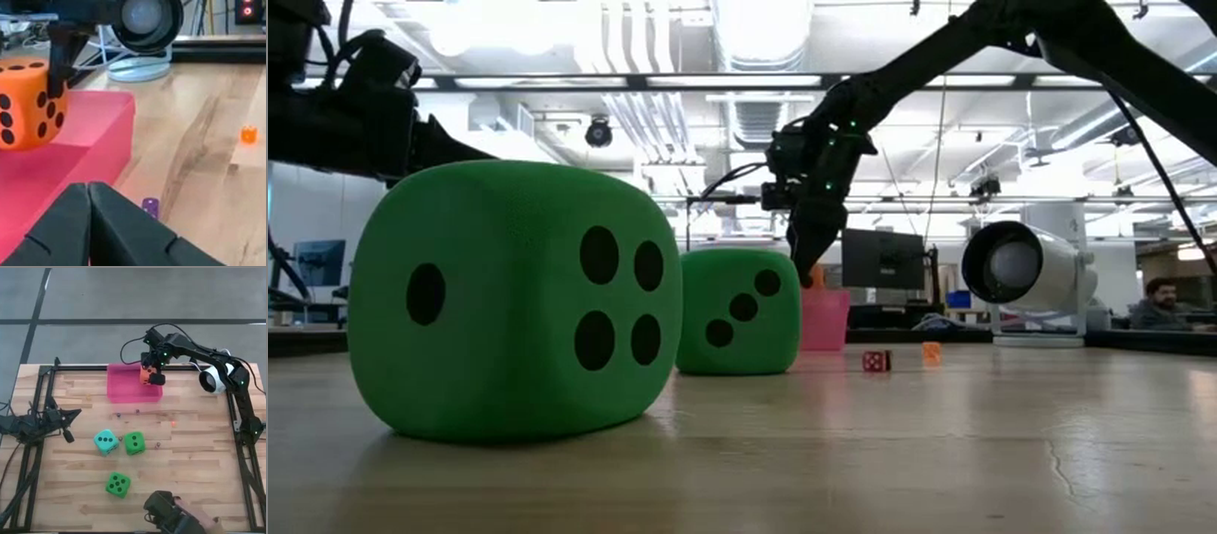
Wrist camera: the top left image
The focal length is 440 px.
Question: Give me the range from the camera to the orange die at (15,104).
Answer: 15.5 inches

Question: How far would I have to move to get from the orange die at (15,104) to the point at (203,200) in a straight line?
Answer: 7.5 inches

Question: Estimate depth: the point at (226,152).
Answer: 18.8 inches

